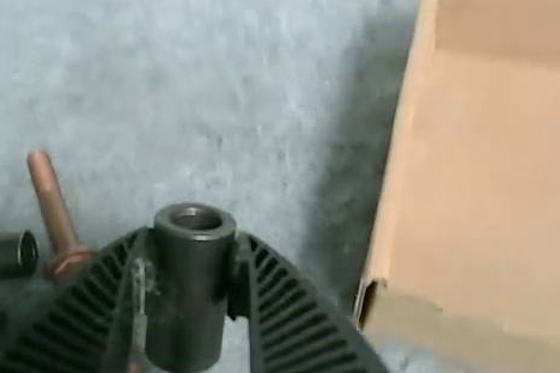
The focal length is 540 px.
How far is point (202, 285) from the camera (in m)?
0.120
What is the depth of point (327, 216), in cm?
21.3
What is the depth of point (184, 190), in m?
0.228
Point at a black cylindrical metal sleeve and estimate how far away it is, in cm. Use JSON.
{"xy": [186, 303], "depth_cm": 12.1}
